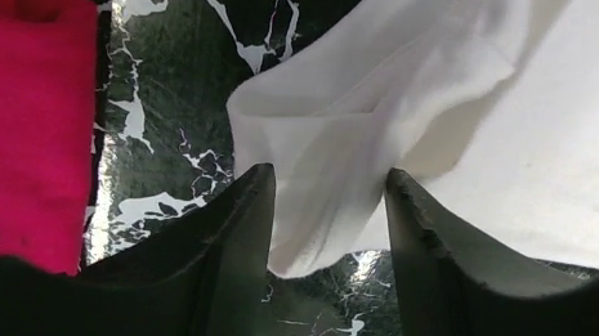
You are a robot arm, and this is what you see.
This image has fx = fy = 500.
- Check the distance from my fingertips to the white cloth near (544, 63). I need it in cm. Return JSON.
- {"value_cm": 7.1}
